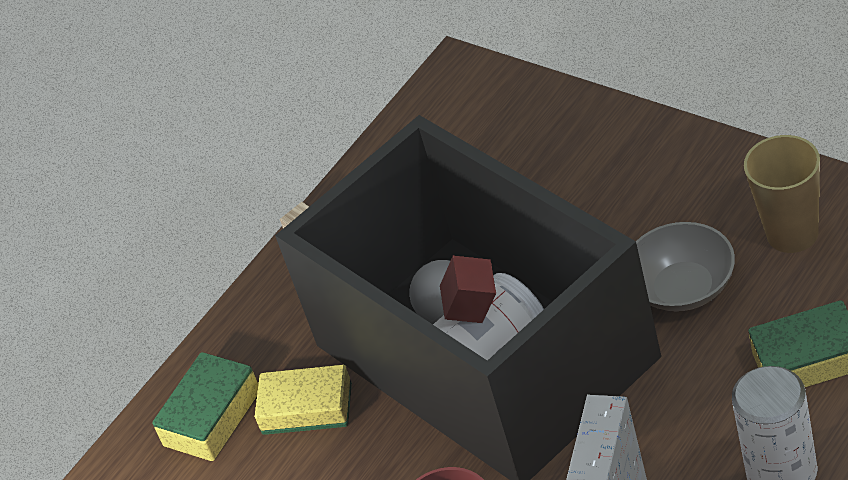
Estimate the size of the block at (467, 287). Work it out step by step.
True size ≈ 6.0 cm
Edge pixels: (464, 320), (471, 258)
Size in the image = √((471 − 464)² + (320 − 258)²) = 62 px
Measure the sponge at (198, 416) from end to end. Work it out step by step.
True size ≈ 10.6 cm
Edge pixels: (177, 449), (235, 362)
Size in the image = √((235 − 177)² + (449 − 362)²) = 105 px
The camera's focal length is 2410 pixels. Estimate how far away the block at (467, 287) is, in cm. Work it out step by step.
Distance = focal length × true size ÷ size in the image = 2410 × 6.0 ÷ 62 = 233.2 cm
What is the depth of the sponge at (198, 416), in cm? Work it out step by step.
Distance = focal length × true size ÷ size in the image = 2410 × 10.6 ÷ 105 = 243.3 cm
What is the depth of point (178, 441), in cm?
240.6
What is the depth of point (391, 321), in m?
2.272
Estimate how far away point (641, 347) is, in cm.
234.0
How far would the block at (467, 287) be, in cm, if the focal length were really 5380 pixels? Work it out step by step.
Distance = focal length × true size ÷ size in the image = 5380 × 6.0 ÷ 62 = 520.6 cm
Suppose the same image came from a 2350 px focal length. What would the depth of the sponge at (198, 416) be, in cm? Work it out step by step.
Distance = focal length × true size ÷ size in the image = 2350 × 10.6 ÷ 105 = 237.2 cm
